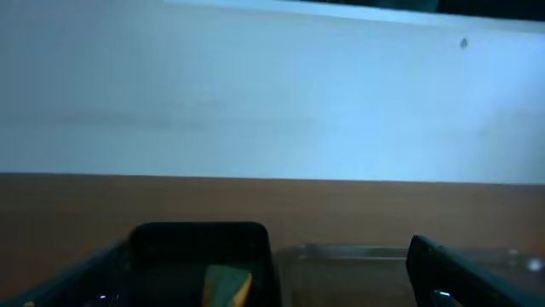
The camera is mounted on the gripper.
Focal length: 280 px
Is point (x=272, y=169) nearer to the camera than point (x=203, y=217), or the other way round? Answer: point (x=203, y=217)
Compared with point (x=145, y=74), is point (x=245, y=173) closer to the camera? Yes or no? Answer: no
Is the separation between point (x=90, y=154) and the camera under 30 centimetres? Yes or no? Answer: no
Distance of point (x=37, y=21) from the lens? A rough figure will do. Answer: 51 centimetres
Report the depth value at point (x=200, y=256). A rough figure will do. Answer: 40 centimetres
